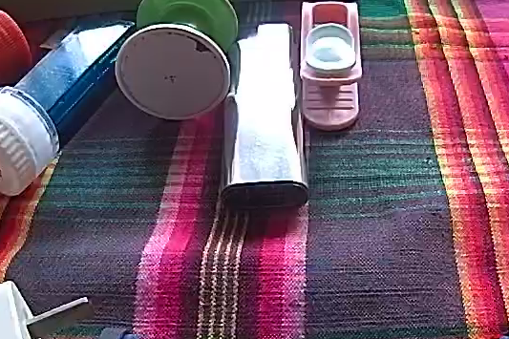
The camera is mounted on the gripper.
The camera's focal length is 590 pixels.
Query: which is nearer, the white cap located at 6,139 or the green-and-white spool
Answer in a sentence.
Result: In the comparison between the white cap located at 6,139 and the green-and-white spool, the closer to the camera is the white cap.
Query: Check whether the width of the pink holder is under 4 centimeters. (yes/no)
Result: Yes.
